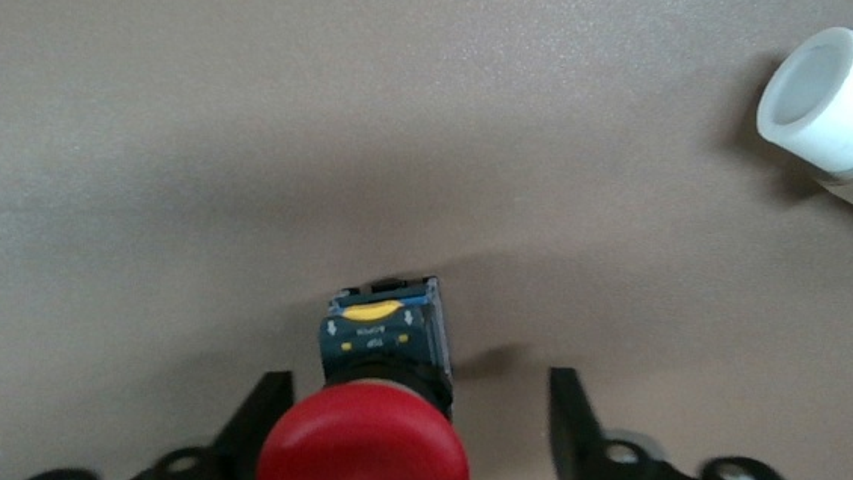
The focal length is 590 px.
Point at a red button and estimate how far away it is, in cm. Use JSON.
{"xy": [361, 455], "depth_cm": 10.5}
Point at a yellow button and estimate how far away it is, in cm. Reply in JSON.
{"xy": [372, 311], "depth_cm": 14.3}
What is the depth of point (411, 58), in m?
0.176
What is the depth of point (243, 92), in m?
0.176
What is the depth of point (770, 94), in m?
0.171
